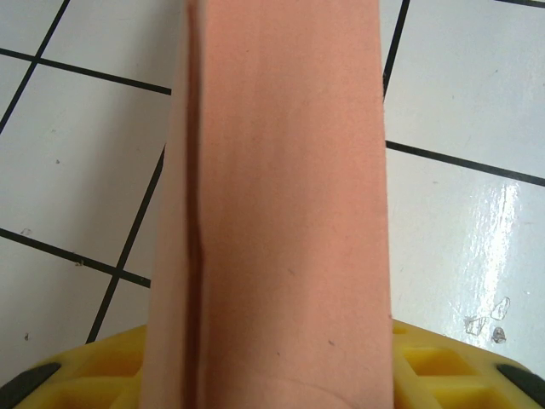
What's the left-right and up-down distance between where the gripper is pointing and the box at column 281, row 196 (cm)? Just the number. Count right and down as positive.
=> (0.1, -4.8)
